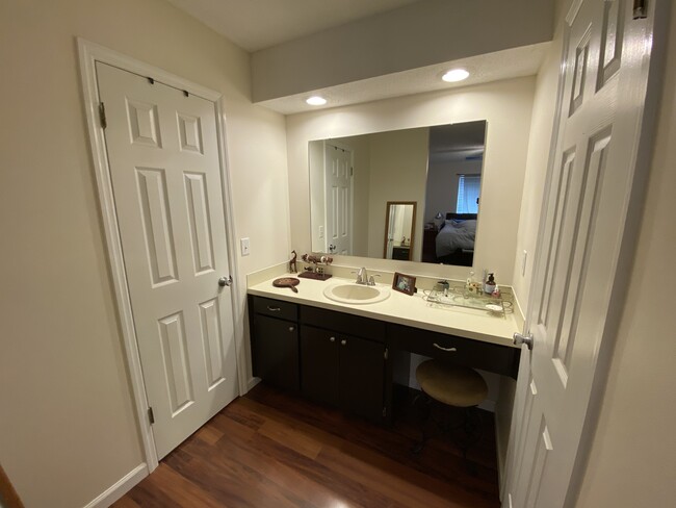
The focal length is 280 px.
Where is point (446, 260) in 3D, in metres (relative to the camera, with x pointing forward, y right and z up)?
(1.95, 0.76, -0.05)

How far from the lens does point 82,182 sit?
120 centimetres

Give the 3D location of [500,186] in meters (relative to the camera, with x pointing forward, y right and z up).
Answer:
(1.72, 1.00, 0.41)

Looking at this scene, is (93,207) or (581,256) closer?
(581,256)

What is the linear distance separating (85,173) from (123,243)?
0.33 m

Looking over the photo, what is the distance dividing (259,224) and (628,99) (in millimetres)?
1996

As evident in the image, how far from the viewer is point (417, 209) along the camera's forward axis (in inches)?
78.4

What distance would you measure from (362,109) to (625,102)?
5.73ft

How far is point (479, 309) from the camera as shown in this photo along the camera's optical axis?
1.63 m

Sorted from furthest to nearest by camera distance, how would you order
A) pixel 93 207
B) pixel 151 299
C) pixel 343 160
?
1. pixel 343 160
2. pixel 151 299
3. pixel 93 207

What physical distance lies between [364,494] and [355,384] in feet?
1.78

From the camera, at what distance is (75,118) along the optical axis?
1.17 meters

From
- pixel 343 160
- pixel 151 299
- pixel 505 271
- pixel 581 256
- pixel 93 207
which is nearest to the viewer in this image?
pixel 581 256

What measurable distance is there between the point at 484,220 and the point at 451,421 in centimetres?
138

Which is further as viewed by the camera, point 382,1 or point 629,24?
point 382,1

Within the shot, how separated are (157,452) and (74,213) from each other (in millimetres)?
1359

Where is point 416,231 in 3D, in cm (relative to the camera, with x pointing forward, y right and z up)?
(202, 56, 16)

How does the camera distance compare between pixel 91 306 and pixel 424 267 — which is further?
pixel 424 267

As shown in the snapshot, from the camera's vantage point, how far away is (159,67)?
4.73ft

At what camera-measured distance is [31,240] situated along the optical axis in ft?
3.54

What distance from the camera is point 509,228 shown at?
5.70 ft

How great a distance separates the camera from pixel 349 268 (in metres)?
2.30

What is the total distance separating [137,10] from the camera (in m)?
1.33
